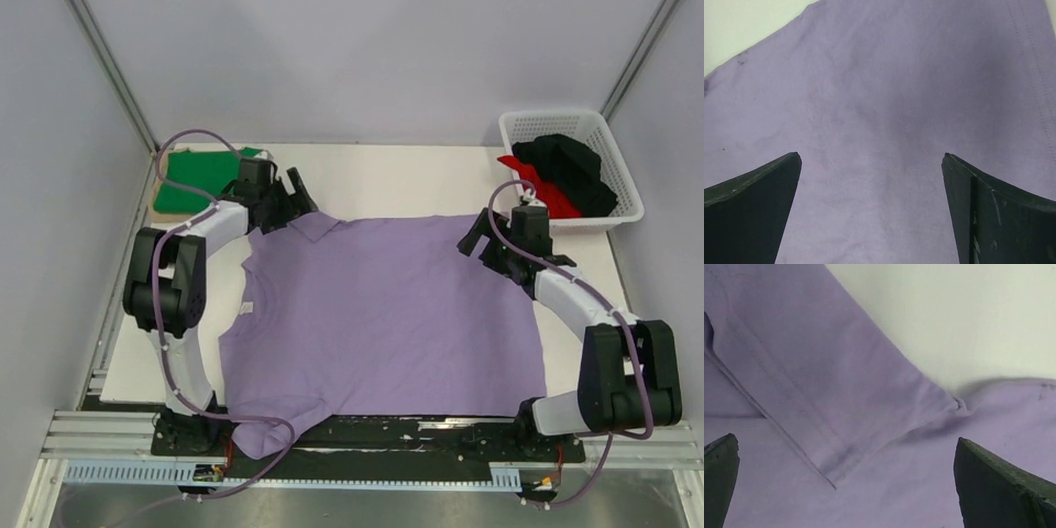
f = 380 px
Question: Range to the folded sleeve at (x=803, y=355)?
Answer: ~190 mm

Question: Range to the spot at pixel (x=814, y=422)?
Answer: ~201 mm

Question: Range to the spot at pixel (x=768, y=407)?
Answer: ~184 mm

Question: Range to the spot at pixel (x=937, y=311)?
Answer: ~234 mm

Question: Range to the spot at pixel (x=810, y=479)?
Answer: ~206 mm

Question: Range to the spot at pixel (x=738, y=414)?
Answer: ~176 mm

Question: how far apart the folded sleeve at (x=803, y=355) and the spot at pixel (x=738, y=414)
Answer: ~44 mm

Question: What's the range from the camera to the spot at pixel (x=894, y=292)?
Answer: ~215 mm

